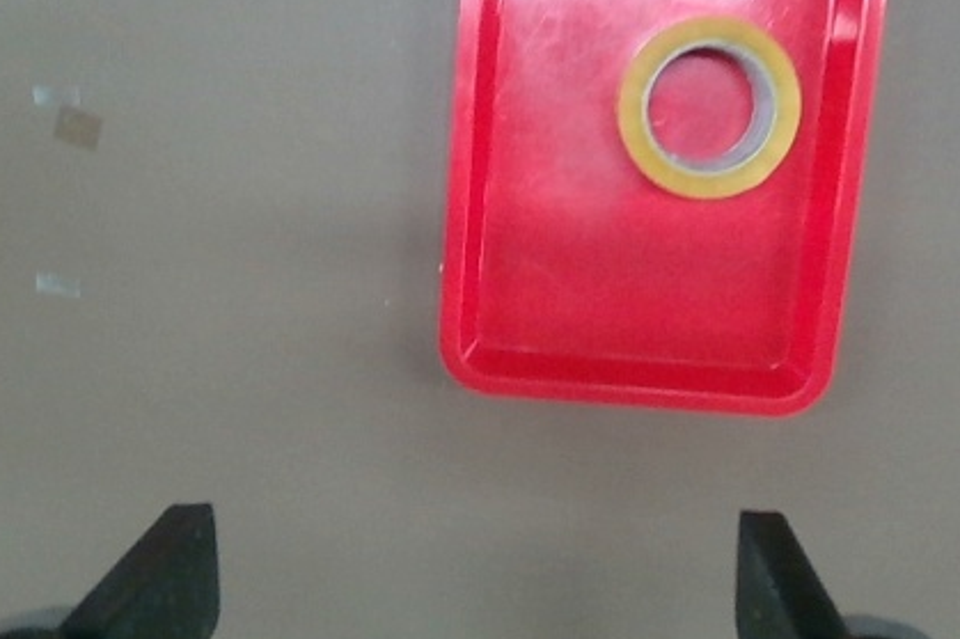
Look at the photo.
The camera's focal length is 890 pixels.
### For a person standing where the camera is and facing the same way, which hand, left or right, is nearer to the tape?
right

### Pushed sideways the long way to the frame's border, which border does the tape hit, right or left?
left

